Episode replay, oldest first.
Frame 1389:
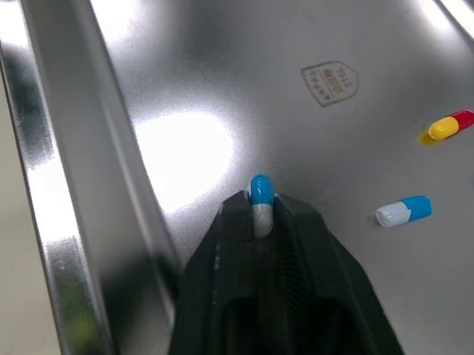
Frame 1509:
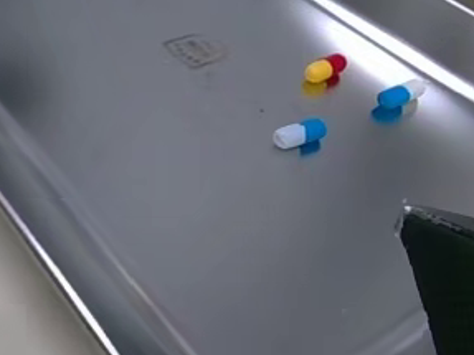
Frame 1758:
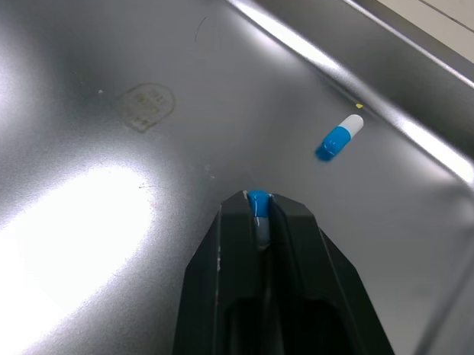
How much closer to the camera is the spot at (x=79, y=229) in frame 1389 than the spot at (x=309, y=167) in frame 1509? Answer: 139 millimetres
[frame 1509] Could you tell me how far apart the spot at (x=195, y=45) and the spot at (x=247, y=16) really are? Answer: ~35 millimetres
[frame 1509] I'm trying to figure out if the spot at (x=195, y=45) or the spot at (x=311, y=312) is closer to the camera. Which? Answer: the spot at (x=311, y=312)
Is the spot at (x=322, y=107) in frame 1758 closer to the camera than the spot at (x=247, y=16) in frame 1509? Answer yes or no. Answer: yes
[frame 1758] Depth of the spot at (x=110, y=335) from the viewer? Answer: ~81 millimetres
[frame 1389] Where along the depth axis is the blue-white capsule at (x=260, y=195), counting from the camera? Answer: ~100 millimetres
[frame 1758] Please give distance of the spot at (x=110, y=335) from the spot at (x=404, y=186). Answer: ~116 millimetres
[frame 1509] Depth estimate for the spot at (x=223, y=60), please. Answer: ~252 millimetres
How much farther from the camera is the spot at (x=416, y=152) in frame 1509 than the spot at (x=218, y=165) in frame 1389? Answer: 126 millimetres
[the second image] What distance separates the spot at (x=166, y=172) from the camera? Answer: ~200 millimetres
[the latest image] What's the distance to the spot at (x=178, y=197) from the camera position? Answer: ~102 millimetres
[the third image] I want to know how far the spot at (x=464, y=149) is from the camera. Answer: ~124 millimetres
